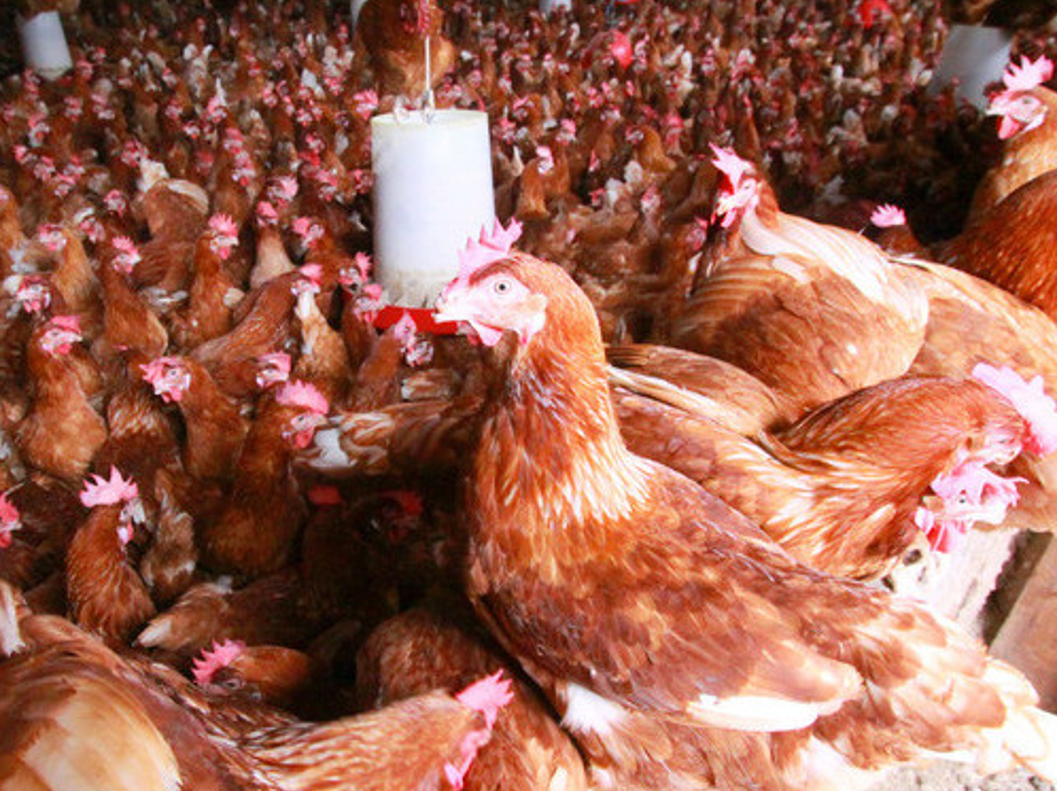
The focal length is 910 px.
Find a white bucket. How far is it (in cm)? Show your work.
Location: (427, 198)
Endpoints: (410, 304), (442, 109)
Apparent size = √((442 − 410)² + (304 − 109)²) = 198 px
Physical size ≈ 35.0 cm
Distance from the camera = focal length × physical size ÷ apparent size = 910 × 35.0 ÷ 198 = 160.9 cm
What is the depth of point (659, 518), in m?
0.94
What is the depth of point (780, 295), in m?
1.32
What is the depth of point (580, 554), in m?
0.93
